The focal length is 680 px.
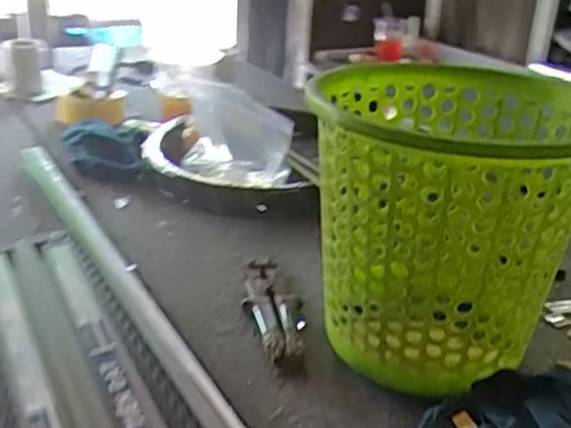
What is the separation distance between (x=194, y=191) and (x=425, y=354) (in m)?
0.46

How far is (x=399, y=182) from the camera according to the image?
1.578 ft

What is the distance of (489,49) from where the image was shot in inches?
81.13

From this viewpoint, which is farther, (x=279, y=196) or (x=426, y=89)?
(x=279, y=196)

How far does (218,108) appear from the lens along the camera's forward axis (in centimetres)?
90.0

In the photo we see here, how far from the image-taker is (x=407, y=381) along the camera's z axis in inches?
22.75

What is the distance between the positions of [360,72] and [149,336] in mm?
312

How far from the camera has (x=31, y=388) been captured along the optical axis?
53.8 centimetres

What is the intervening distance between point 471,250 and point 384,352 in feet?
0.44

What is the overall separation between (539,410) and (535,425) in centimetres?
1.2

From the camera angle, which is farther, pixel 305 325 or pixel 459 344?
pixel 305 325

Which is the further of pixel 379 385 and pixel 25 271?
pixel 25 271

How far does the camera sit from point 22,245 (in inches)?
28.72

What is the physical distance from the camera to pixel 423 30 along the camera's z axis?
2.33m

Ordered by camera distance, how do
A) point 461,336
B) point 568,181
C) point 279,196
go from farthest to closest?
point 279,196
point 461,336
point 568,181

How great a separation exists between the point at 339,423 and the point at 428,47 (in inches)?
67.58

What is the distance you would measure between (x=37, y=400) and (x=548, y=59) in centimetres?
176.7

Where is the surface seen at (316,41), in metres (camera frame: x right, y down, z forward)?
(0.102, -0.570, 2.254)

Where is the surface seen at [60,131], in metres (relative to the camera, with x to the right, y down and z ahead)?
(-0.338, -0.124, 1.024)

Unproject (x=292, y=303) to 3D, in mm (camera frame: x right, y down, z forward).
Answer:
(7, 92, 698)

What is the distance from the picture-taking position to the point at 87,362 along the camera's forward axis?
1.910 ft

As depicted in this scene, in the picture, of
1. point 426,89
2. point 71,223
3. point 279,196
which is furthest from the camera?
point 279,196

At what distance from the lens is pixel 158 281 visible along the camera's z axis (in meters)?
0.81
